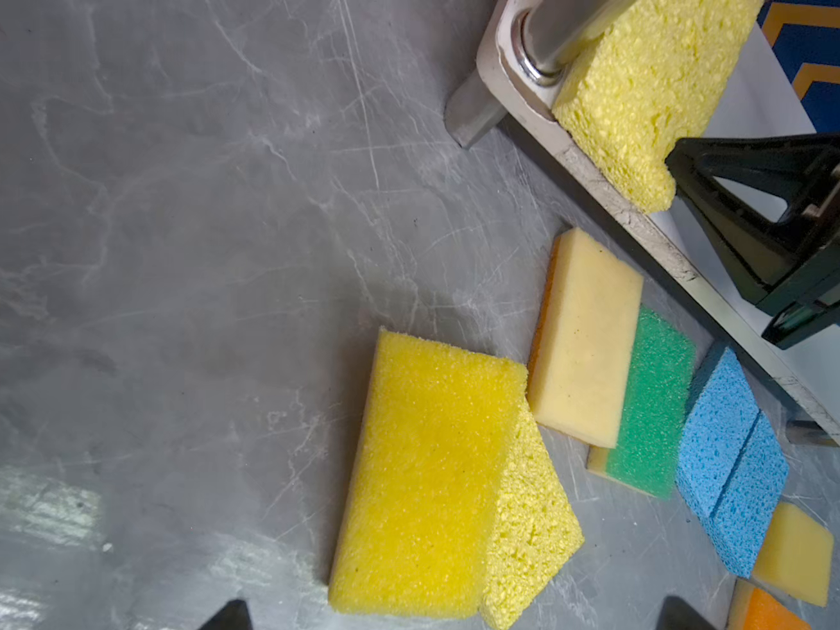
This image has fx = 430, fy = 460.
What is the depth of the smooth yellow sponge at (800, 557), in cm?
41.3
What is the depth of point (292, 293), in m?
0.198
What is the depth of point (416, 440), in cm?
19.0
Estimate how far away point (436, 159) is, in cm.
23.9
